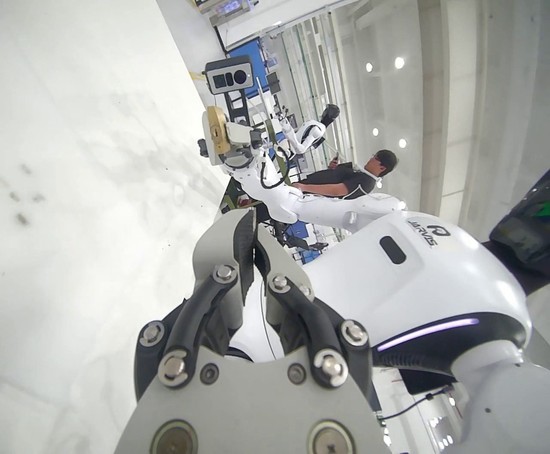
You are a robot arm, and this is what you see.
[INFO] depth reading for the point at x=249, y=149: 27 centimetres
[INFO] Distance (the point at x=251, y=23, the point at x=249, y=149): 573 centimetres
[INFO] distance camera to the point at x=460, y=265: 29 centimetres
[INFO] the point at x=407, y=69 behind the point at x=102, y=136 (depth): 332 centimetres
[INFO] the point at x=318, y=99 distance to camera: 517 centimetres
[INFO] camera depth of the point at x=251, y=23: 411 centimetres
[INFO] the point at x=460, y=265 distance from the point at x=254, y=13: 592 centimetres
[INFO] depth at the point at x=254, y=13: 401 centimetres
